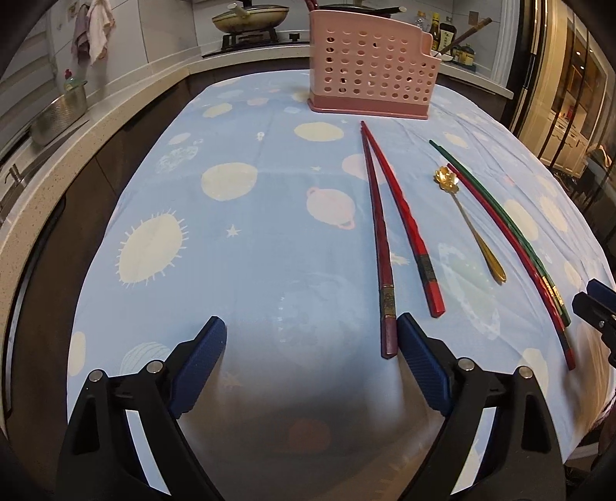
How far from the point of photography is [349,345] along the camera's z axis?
111 millimetres

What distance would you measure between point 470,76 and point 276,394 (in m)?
1.085

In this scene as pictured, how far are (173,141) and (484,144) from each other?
1.441ft

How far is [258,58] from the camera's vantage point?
53.9 cm

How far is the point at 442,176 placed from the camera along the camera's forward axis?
0.184 m

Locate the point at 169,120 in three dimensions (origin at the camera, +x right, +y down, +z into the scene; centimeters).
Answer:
(-36.6, -34.4, 48.0)

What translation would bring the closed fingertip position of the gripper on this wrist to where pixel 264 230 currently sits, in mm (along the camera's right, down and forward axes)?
(-29, -48, 23)

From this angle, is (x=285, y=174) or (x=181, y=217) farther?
(x=285, y=174)

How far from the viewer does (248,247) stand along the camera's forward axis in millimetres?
146

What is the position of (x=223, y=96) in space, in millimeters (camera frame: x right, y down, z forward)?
(-153, -279, 345)

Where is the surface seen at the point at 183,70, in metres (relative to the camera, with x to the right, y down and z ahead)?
(-0.377, -0.541, 0.486)

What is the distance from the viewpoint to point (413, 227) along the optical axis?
0.495 ft

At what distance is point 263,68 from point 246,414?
32.12 inches

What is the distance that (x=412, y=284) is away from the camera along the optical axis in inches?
5.12

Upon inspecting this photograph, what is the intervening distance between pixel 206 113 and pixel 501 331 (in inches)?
16.74

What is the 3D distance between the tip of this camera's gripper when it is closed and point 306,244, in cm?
4.2

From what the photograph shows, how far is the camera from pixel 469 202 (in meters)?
0.176

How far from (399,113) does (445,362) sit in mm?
327

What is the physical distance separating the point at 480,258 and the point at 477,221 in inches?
1.64

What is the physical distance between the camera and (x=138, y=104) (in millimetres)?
324

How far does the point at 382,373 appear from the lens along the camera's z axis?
0.101 meters

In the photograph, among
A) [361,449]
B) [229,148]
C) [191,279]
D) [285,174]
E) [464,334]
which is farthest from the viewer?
[229,148]

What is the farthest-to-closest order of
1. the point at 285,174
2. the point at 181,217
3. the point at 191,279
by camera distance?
the point at 285,174, the point at 181,217, the point at 191,279

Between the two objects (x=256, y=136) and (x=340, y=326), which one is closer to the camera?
(x=340, y=326)

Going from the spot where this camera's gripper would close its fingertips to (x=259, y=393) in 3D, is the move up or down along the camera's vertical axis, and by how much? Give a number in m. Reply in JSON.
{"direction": "down", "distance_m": 0.033}

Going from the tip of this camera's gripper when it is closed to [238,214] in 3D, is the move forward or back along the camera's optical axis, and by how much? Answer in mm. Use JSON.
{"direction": "forward", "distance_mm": 31}

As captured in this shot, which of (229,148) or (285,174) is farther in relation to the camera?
(229,148)
